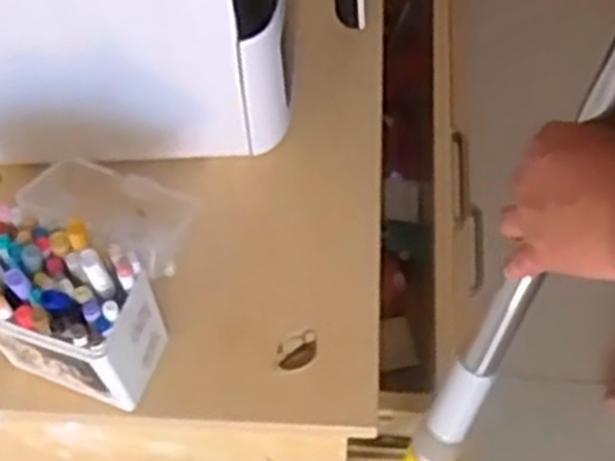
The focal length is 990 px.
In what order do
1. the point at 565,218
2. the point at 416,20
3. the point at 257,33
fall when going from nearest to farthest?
the point at 565,218, the point at 257,33, the point at 416,20

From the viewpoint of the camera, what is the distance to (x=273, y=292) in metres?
0.74

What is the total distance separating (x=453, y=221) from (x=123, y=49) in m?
0.36

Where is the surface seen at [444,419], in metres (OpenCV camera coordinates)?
(0.089, 0.124, 0.658)

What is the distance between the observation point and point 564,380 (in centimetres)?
116.7

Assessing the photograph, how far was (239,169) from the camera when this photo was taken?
0.78 meters

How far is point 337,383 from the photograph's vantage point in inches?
27.90

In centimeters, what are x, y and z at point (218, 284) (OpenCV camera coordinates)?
(-6.7, 4.0, 73.8)

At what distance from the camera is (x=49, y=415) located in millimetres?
712

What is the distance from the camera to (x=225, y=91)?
68.7 cm

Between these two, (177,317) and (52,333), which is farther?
(177,317)

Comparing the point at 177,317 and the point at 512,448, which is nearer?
the point at 177,317

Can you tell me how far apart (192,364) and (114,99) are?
0.20 metres

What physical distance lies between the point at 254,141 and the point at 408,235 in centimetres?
20.5

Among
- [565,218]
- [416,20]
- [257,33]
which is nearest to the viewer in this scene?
[565,218]

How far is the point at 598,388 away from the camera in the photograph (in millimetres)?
1162

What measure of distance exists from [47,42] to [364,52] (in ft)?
0.91

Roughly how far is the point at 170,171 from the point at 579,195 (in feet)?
1.22

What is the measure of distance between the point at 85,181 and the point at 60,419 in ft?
0.58

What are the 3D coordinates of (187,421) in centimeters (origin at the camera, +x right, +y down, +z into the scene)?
(-8.5, 13.5, 70.2)

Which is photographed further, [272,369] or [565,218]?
[272,369]

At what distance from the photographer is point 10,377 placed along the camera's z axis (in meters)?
0.72

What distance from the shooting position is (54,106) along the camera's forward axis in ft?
2.32
